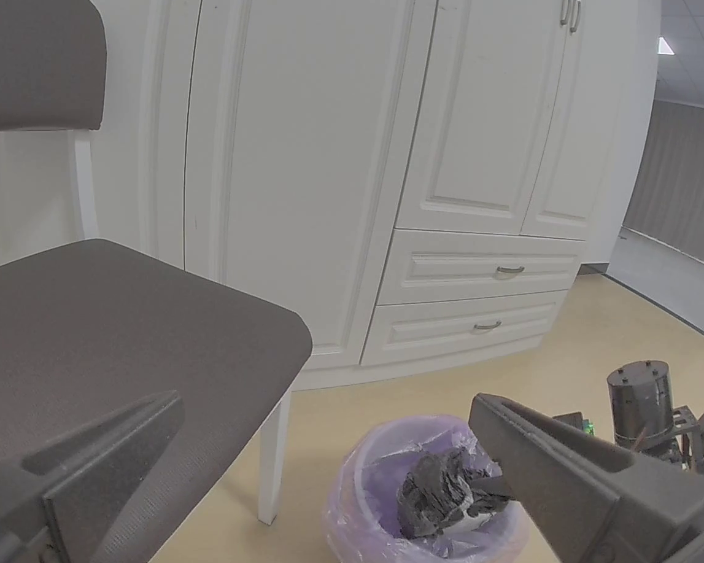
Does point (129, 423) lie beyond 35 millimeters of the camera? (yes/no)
yes
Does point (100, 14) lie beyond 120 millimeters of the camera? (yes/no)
yes
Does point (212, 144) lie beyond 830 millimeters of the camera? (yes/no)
no
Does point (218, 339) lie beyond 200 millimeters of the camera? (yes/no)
yes
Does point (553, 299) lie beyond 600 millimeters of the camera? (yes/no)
yes
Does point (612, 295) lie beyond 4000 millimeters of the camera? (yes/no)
no
